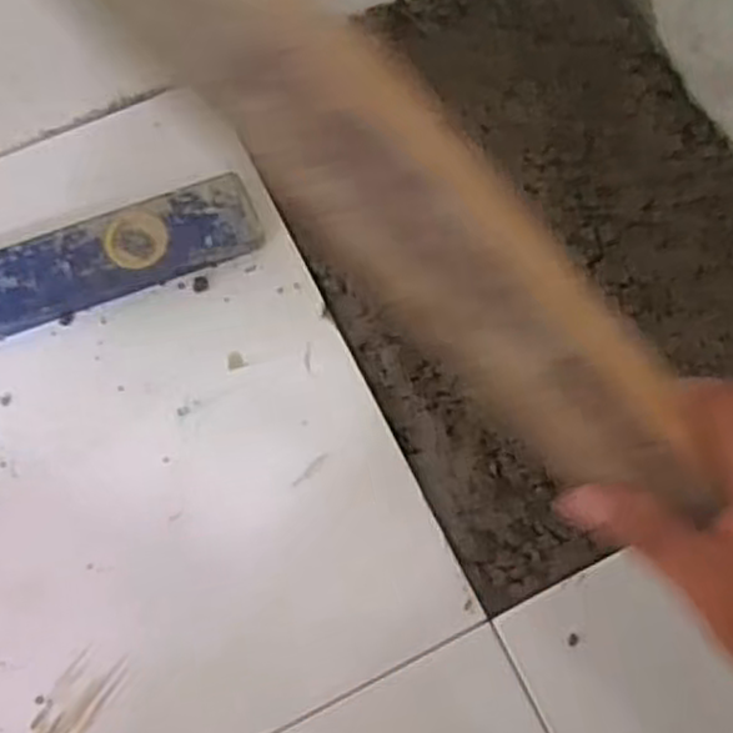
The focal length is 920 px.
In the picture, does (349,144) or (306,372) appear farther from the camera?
(306,372)

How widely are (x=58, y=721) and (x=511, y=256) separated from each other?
1.195ft

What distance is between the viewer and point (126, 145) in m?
0.62

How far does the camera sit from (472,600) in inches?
20.86

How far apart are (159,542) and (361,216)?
0.29 m

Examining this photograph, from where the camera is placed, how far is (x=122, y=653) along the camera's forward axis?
1.703 feet

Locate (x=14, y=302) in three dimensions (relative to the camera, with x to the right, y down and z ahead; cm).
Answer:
(-21.3, -3.9, 55.3)

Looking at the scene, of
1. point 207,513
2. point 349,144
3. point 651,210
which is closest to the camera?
point 349,144

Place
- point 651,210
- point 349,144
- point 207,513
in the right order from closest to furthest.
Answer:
point 349,144 < point 207,513 < point 651,210

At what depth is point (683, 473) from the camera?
35.9cm

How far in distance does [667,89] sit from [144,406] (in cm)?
40.9

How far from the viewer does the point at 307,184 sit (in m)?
0.32

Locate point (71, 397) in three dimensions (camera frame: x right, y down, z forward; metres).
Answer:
(-0.178, 0.019, 0.557)

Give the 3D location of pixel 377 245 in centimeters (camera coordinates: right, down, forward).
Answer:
(0.4, -4.4, 33.2)

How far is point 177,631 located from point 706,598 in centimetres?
29.3

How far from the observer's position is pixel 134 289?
56.8 cm

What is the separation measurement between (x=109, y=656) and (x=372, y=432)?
192 millimetres

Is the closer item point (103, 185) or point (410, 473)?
point (410, 473)

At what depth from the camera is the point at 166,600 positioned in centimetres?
53.0

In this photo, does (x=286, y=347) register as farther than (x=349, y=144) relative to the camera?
Yes

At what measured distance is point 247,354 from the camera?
0.57 metres

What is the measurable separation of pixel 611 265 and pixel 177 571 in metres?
0.33

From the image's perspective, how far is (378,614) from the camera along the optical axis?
0.54m
